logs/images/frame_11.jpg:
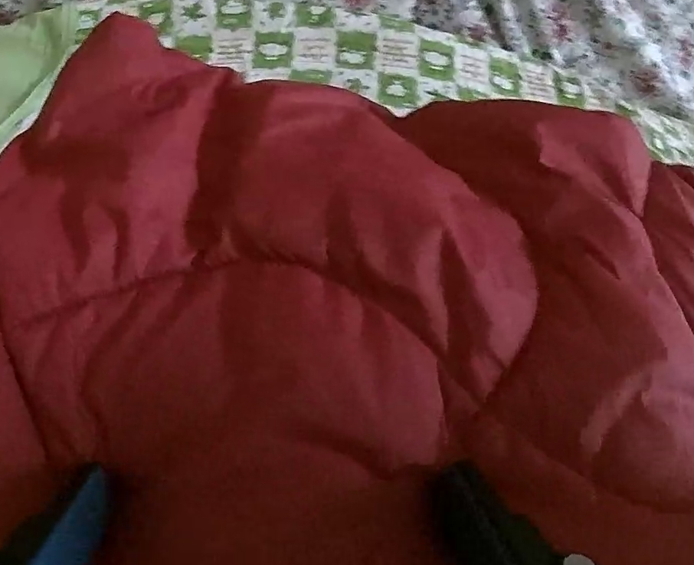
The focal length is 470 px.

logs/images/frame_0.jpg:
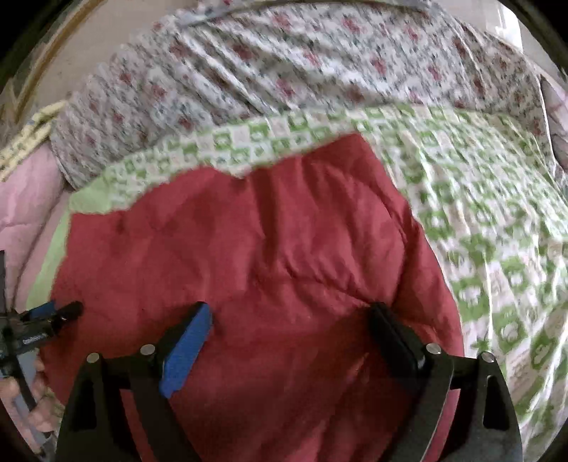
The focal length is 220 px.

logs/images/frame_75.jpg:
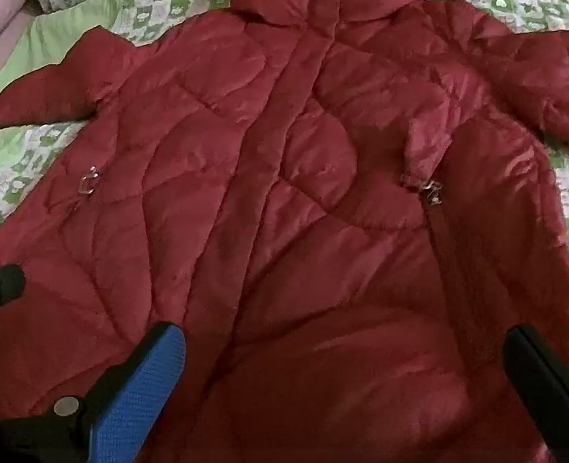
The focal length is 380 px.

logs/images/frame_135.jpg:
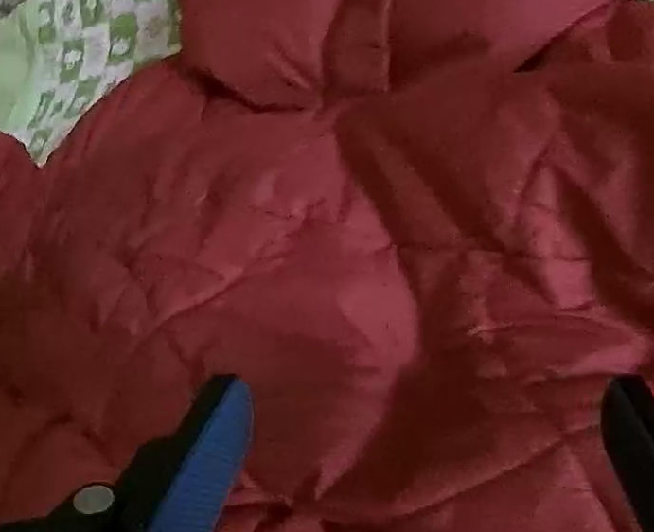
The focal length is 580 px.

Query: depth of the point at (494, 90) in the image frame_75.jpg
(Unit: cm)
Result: 27.7 cm.
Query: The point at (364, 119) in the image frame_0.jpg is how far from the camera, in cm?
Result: 34.8 cm.
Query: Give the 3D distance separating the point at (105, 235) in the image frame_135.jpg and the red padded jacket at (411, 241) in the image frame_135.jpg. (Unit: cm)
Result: 13.9 cm.
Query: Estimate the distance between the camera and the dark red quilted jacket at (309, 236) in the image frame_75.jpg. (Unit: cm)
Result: 22.4 cm.
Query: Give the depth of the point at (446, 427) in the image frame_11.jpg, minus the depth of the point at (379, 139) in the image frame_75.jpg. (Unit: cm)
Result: -15.2 cm.
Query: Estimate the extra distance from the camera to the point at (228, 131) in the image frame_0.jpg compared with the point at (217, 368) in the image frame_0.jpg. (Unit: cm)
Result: 29.6 cm.
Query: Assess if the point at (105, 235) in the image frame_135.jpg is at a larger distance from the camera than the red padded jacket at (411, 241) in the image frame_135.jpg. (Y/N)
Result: Y.
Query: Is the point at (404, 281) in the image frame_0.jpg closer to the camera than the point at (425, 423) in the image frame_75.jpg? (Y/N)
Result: Y.
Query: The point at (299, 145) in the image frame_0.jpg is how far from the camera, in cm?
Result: 35.8 cm.
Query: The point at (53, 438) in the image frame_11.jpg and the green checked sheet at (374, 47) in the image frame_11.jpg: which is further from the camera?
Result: The green checked sheet at (374, 47) in the image frame_11.jpg.
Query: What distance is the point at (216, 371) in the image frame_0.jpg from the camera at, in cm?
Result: 9.0 cm.
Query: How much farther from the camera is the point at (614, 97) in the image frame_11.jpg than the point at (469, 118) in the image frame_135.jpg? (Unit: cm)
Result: 23.1 cm.
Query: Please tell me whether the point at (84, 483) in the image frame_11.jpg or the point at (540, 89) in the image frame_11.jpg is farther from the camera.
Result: The point at (540, 89) in the image frame_11.jpg.
